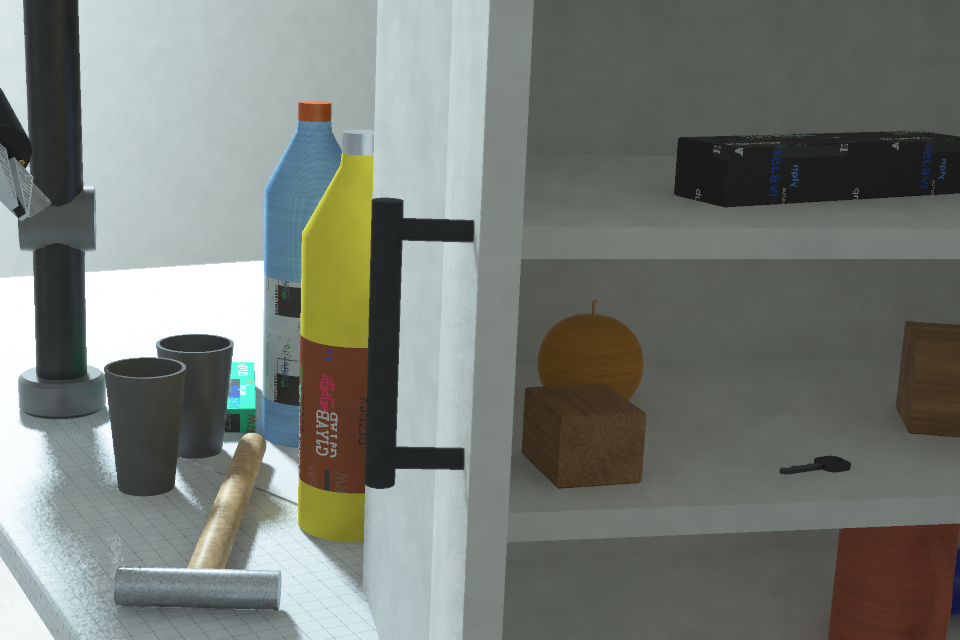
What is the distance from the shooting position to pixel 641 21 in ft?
3.28

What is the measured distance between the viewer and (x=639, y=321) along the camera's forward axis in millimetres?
1052

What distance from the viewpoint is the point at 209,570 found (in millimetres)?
1005

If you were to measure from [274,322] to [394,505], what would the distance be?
454 mm

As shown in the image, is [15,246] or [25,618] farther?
[15,246]

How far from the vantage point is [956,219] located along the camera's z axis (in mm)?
802

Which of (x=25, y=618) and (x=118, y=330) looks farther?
(x=25, y=618)

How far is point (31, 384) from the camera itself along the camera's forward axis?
1399 mm

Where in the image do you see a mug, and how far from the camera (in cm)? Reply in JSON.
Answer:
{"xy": [894, 582], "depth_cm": 91.8}

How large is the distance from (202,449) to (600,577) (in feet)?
1.39

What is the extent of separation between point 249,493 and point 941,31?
2.085 ft

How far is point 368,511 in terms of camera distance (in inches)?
40.29

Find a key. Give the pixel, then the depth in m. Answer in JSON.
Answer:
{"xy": [820, 465], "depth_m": 0.842}

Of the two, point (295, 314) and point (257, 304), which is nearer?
point (295, 314)

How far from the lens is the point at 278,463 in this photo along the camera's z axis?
130.2 centimetres

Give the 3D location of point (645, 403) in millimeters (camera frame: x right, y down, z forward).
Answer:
(108, 54, 958)

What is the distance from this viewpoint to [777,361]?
1078mm

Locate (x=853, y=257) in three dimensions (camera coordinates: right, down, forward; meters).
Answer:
(0.193, -0.032, 0.761)

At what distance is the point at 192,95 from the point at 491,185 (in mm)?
4299
